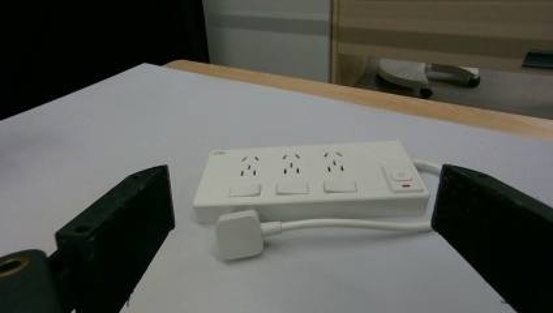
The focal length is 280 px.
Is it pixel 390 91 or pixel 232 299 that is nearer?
pixel 232 299

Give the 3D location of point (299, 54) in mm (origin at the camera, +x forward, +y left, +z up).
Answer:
(1604, -136, 586)

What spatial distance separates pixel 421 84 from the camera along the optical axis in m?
1.676

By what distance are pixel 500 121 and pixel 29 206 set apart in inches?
23.77

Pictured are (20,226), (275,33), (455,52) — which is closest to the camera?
(20,226)

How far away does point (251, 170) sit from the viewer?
0.292 m

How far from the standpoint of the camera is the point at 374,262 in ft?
0.738

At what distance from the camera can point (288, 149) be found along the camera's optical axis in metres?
0.315

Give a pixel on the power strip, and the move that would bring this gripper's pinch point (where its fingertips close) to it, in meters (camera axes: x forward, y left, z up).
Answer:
(313, 179), offset (0.159, -0.028, -0.013)

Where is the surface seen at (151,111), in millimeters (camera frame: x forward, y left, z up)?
(477, 209, 78)

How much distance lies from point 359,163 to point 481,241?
0.210 m

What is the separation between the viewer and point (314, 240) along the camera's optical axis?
0.247 m

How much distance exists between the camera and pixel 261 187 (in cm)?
27.1

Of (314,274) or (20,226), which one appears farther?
(20,226)

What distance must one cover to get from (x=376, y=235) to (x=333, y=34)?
4.635ft

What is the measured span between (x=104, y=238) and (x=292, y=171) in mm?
228

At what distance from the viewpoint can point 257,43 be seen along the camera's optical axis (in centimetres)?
171.0

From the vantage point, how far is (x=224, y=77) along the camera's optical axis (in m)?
0.619
